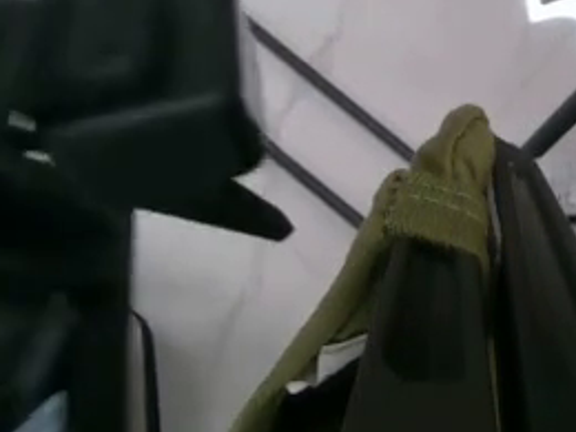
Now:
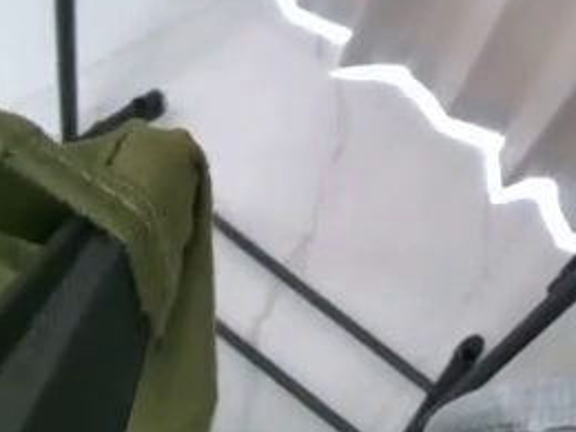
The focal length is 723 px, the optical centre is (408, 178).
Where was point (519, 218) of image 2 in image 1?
[558, 36]
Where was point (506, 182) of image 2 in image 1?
out of view
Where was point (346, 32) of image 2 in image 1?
out of view
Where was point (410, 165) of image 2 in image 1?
out of view
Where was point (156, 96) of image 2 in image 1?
out of view
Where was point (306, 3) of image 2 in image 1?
out of view
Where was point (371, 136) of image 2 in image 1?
out of view
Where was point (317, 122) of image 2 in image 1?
out of view
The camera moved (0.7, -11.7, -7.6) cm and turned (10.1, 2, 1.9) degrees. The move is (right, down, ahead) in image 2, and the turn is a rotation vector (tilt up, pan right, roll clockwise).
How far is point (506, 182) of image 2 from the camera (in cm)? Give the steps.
In image 1: out of view, so can't triangulate
Depth by eye ~ 150.0 cm
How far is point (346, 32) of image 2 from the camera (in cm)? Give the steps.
In image 1: out of view, so can't triangulate
Depth by eye ~ 156.8 cm
